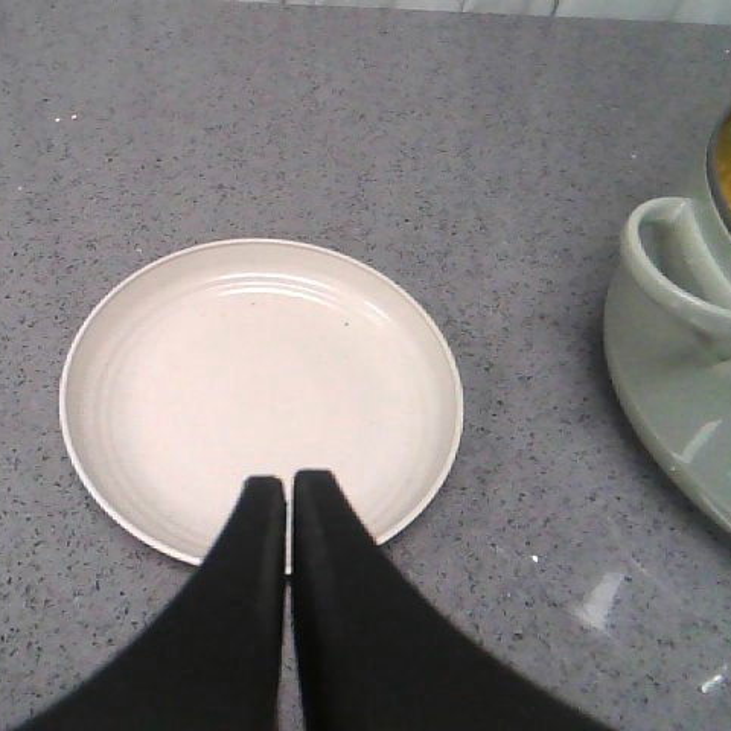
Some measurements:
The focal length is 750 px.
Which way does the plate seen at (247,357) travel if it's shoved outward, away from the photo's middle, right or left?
left
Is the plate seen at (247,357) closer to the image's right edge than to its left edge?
no
